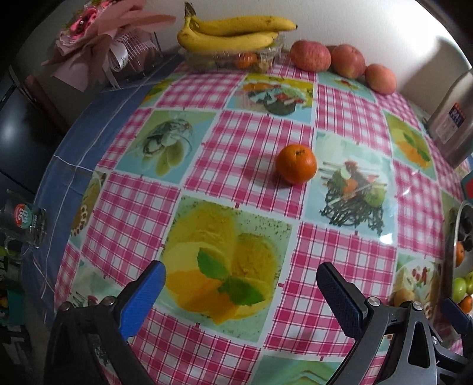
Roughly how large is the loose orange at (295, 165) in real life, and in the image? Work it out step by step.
Actual size ~ 3.8 cm
Edges: (285, 146), (305, 182)
Size in the image = sqrt((305 - 285)**2 + (182 - 146)**2) = 41 px
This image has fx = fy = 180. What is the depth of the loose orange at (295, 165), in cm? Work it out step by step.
Distance from the camera = focal length * actual size / size in the image = 180 * 3.8 / 41 = 16.7 cm
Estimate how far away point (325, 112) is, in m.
0.21
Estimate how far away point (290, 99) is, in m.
0.22
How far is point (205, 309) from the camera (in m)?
0.14
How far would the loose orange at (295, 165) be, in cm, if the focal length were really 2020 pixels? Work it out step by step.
Distance from the camera = focal length * actual size / size in the image = 2020 * 3.8 / 41 = 187.2 cm
